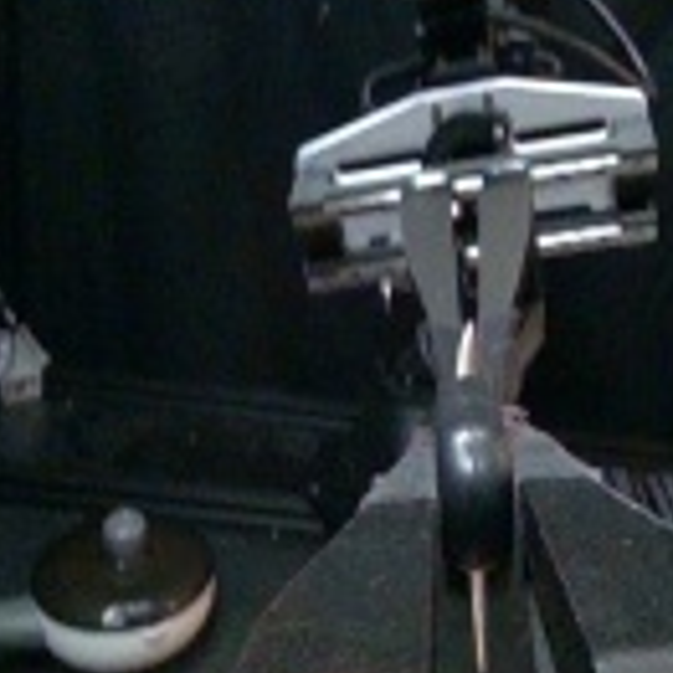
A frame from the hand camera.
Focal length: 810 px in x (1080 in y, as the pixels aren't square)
Which is closer to the camera if you compare the small black lidded pan seen at (x=115, y=603) and the surface at (x=269, y=351)?
[a] the surface at (x=269, y=351)
[b] the small black lidded pan seen at (x=115, y=603)
b
Along the viewing direction, how far away is the surface at (x=290, y=362)?
[a] 83 cm
[b] 167 cm
a
distance from the surface at (x=269, y=351) to the surface at (x=290, y=362)? Round it.
2 cm
quick q: the surface at (x=95, y=619) farther from cam than the surface at (x=69, y=100)?
[a] No
[b] Yes
a
How far is the surface at (x=69, y=233) from me, looking through this camera?
[a] 624 cm
[b] 84 cm
[c] 320 cm
[d] 164 cm
b
Need depth of the surface at (x=259, y=336) from the camera.
[a] 166 cm
[b] 83 cm
b
